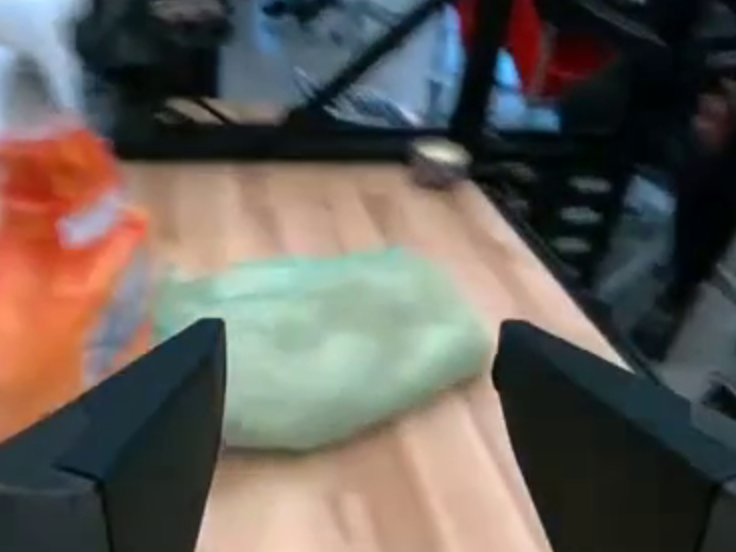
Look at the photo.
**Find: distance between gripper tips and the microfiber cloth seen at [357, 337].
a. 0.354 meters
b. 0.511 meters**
a

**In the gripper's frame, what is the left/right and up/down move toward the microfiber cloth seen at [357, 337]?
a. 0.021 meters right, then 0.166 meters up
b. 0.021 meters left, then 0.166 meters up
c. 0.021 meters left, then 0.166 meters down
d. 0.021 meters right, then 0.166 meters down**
d

